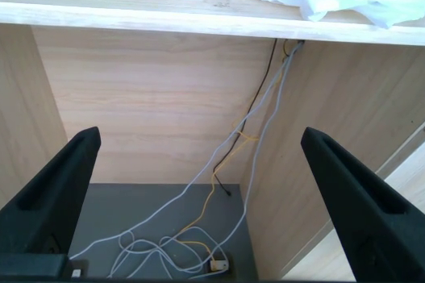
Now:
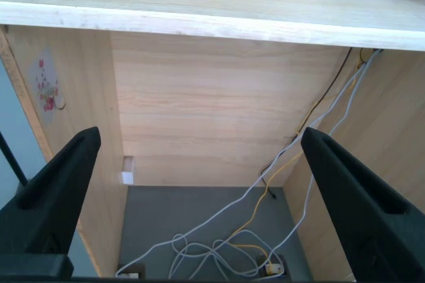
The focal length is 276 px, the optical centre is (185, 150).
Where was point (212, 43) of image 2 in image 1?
[135, 38]
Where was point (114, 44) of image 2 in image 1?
[38, 40]
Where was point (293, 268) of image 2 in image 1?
[240, 265]
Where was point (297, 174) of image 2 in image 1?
[248, 171]
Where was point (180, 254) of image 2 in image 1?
[125, 250]
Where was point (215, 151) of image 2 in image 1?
[163, 148]
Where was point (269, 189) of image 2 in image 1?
[223, 185]
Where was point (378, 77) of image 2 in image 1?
[299, 70]
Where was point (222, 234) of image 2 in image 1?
[171, 231]
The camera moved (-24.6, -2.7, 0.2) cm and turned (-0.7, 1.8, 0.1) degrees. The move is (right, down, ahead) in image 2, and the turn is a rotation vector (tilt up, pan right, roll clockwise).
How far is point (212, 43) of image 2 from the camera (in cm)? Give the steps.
Same point in image 1: (135, 38)
Lens distortion: small
Without the rotation = (135, 38) rotated by (0.7, -1.8, -0.1) degrees = (126, 33)
Disparity in x = 126 - 212 = -86 px
Pixels from centre = 126 - 185 = -59 px
Depth = (focal length × move right - pixels from centre × move ahead) / disparity = (276 × (-24.6) - (-59) × 0.2) / (-86) = (-6789.6 - (-11.8)) / (-86) = -6777.8 / (-86) = 78.8 cm
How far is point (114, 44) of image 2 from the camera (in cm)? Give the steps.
Same point in image 1: (38, 40)
Lens distortion: small
Without the rotation = (38, 40) rotated by (0.7, -1.8, -0.1) degrees = (26, 34)
Disparity in x = 26 - 114 = -88 px
Pixels from centre = 26 - 185 = -159 px
Depth = (focal length × move right - pixels from centre × move ahead) / disparity = (276 × (-24.6) - (-159) × 0.2) / (-88) = (-6789.6 - (-31.8)) / (-88) = -6757.8 / (-88) = 76.8 cm
